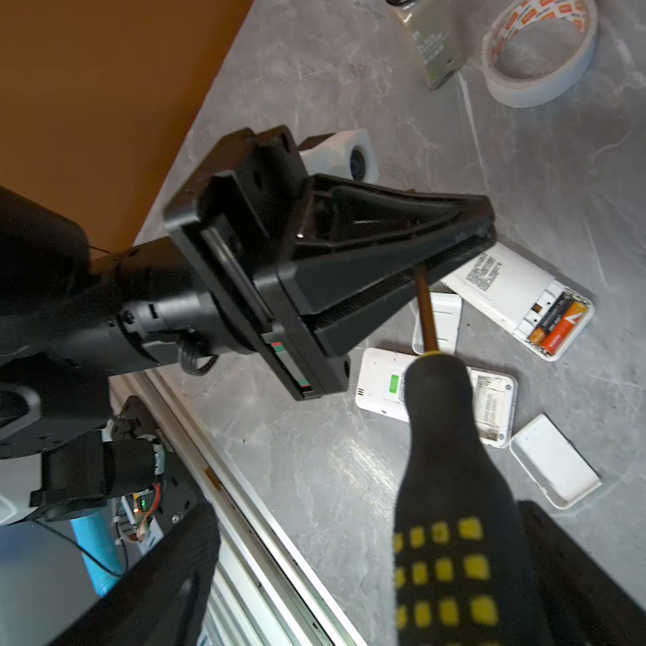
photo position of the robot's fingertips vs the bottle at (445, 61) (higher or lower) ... lower
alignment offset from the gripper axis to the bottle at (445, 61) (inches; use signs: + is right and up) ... [3.4, 5.3]
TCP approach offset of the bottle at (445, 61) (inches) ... 14.3
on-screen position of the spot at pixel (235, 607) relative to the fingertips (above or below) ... below
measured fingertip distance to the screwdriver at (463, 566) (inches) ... 1.5
